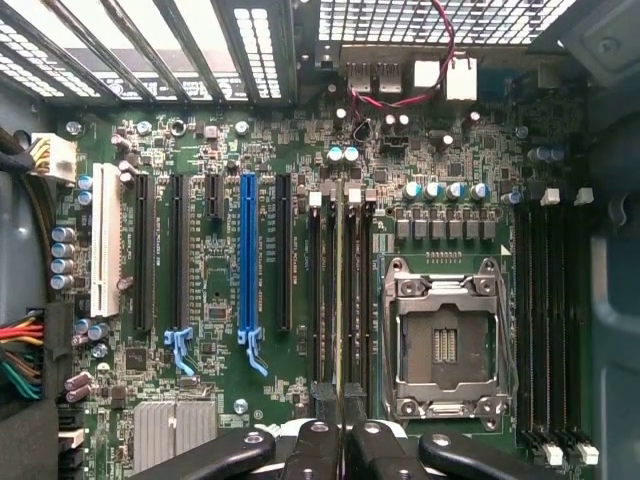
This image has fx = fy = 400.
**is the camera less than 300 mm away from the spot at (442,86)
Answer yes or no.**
yes

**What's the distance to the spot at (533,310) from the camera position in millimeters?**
238 mm

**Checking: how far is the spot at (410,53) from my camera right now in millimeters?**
212 mm

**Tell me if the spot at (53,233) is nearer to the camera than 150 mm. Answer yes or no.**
no

